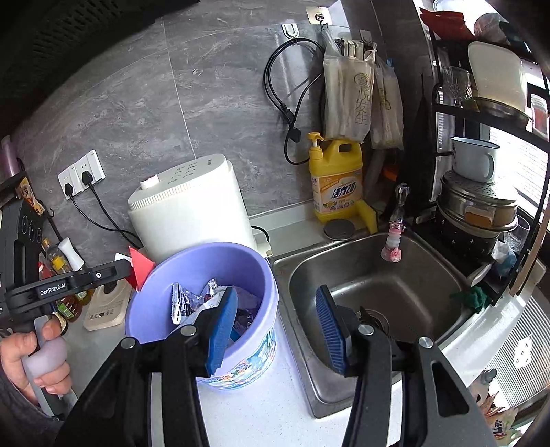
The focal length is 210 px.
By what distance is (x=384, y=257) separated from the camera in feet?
1.287

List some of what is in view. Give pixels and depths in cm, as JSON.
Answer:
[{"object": "red scrap", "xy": [141, 266], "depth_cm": 25.0}, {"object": "sink", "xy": [371, 275], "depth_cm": 56.0}, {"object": "wall", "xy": [213, 102], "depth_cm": 40.7}]

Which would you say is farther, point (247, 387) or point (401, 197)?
point (401, 197)

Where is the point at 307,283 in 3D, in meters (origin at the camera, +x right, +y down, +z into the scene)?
(0.080, 0.116, 0.502)

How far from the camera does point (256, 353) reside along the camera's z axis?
7.95 inches

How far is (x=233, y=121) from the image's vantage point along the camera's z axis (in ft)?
1.452

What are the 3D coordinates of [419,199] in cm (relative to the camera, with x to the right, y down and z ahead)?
(37.1, -9.4, 44.6)

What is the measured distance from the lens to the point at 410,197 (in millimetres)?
447

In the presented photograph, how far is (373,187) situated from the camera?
0.562 metres

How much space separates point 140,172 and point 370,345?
1.875ft

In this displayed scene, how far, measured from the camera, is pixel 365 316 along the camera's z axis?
49.0 cm

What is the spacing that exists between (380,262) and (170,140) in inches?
25.15

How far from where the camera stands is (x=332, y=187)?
0.506 metres

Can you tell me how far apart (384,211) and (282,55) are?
0.500 metres

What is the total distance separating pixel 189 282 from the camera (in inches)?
12.16

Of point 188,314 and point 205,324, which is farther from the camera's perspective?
point 188,314

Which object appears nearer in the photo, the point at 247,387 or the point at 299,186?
the point at 247,387

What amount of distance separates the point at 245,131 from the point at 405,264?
535mm
